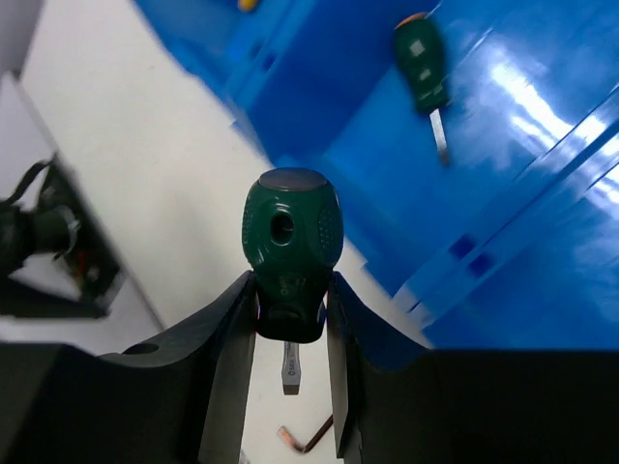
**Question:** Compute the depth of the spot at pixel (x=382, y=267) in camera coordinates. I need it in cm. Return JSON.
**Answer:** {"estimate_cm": 24.2}

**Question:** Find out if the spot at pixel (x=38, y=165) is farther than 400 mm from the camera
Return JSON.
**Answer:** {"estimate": true}

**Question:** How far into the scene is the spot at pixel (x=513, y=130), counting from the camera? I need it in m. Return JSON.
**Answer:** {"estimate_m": 0.241}

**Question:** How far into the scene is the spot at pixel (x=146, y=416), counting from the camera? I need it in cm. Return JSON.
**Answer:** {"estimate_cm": 4.9}

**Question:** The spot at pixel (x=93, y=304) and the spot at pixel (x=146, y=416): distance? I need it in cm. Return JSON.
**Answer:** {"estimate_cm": 22.1}

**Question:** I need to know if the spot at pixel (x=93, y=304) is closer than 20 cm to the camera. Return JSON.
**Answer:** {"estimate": false}

